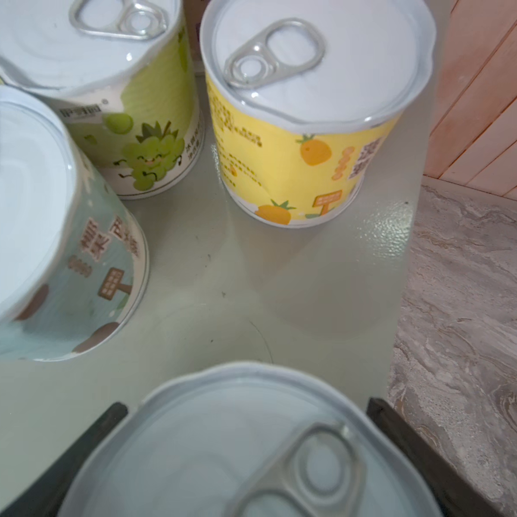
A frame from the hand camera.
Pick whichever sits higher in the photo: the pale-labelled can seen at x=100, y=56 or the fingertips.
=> the pale-labelled can seen at x=100, y=56
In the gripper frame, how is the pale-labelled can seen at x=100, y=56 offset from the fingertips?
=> 4.5 cm to the left, 9.9 cm up and 5.1 cm forward
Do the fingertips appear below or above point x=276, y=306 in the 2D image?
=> below
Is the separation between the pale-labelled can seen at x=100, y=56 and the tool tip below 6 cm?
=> no
